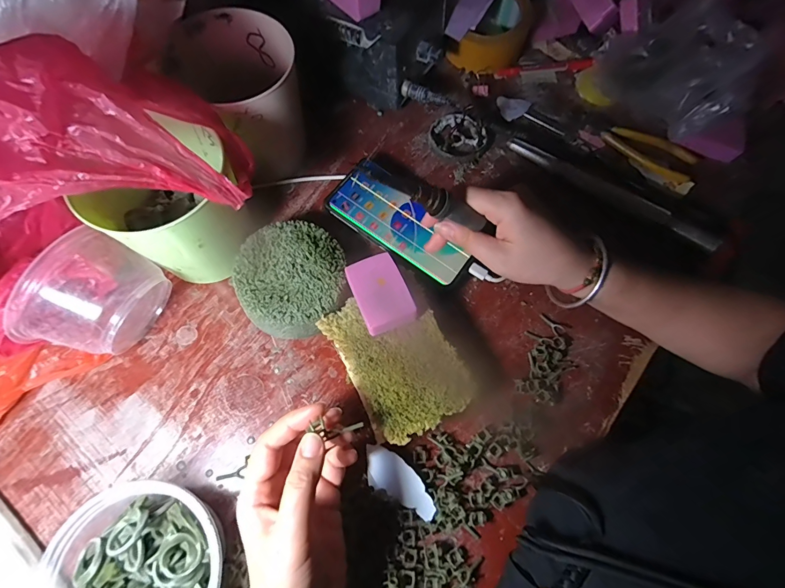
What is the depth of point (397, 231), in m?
0.378
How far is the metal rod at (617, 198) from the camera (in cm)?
41.8
